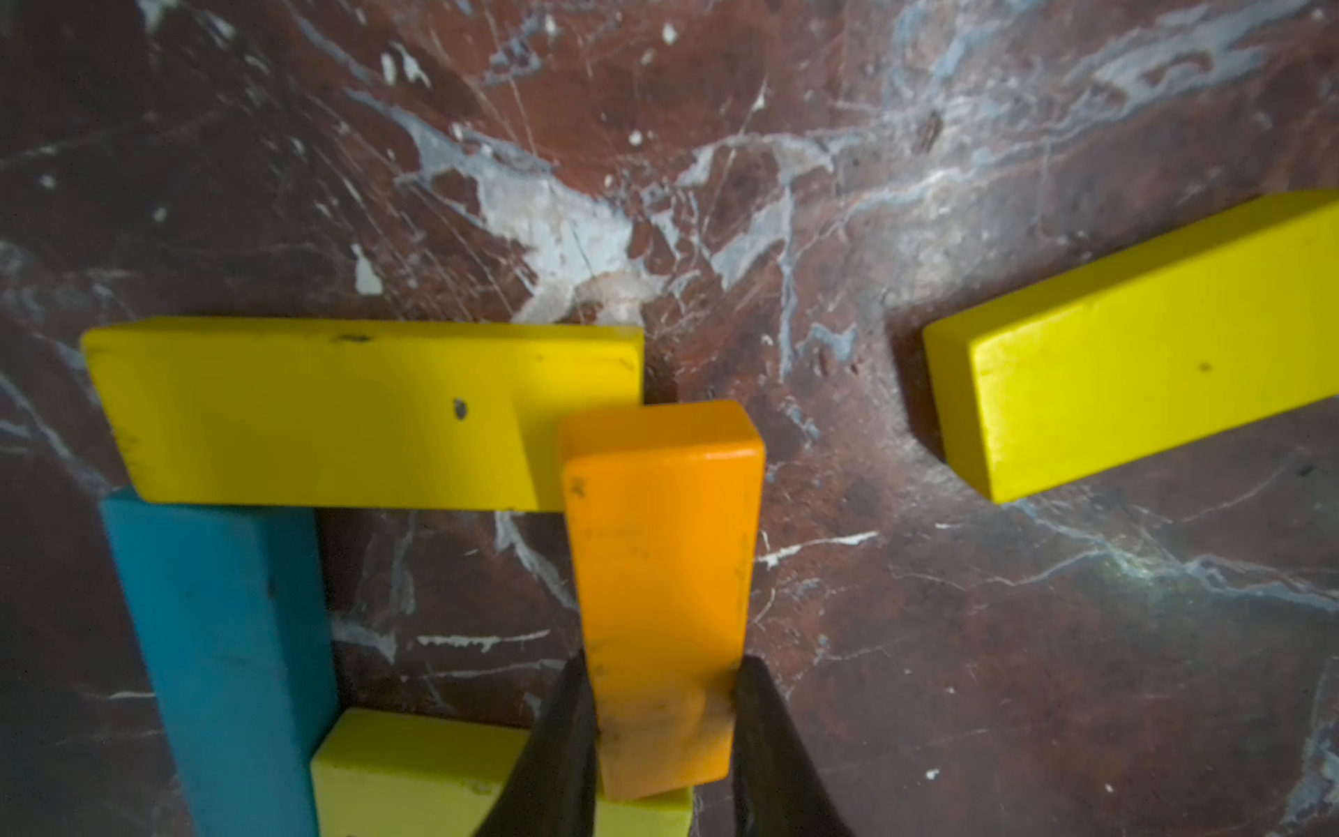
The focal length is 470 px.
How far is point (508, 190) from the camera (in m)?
0.082
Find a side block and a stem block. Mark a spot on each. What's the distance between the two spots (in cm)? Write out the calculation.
Side block: at (347, 413), depth ~ 7.9 cm
Stem block: at (420, 775), depth ~ 10.8 cm
Gap across the image ~ 7.8 cm
Depth gap = 10.8 - 7.9 = 2.9 cm
Straight-line distance = sqrt(gap across the image**2 + depth gap**2) = sqrt(7.8**2 + 2.9**2) = 8.3 cm
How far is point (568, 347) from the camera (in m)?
0.076
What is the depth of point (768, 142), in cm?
7.9
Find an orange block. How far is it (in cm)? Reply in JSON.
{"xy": [663, 579], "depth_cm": 7.6}
